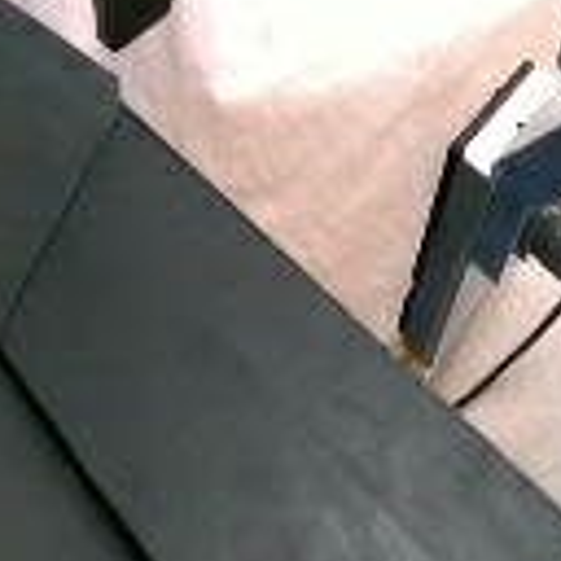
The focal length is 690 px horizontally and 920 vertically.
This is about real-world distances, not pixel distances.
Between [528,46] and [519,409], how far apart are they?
8.60 inches

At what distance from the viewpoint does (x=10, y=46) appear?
50.9cm

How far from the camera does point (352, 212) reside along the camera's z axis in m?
0.609

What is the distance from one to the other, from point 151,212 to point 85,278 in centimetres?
7.2

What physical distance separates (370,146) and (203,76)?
0.599 feet

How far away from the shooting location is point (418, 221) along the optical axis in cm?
59.1

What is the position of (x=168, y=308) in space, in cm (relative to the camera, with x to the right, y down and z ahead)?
(-8.2, 1.6, 49.5)

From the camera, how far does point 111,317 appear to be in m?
0.487

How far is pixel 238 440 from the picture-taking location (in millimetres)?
440

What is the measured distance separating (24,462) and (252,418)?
0.474 feet

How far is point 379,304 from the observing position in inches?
23.39

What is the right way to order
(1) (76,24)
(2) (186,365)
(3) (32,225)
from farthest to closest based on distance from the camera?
(1) (76,24) → (3) (32,225) → (2) (186,365)

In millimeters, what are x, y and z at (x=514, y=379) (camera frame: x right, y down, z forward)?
(180, 57, 547)

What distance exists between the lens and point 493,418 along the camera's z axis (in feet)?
1.798

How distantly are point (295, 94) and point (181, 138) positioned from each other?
12.1cm

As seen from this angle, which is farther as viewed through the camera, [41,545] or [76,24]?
[76,24]

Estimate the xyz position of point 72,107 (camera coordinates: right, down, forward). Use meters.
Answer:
(-0.175, -0.109, 0.563)

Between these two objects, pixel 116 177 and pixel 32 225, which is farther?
pixel 116 177

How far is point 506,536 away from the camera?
420 millimetres

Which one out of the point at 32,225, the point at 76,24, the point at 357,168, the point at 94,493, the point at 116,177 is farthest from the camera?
the point at 76,24

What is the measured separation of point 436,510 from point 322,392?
0.092m

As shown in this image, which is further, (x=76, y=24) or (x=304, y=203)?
(x=76, y=24)

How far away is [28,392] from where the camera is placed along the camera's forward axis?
451mm
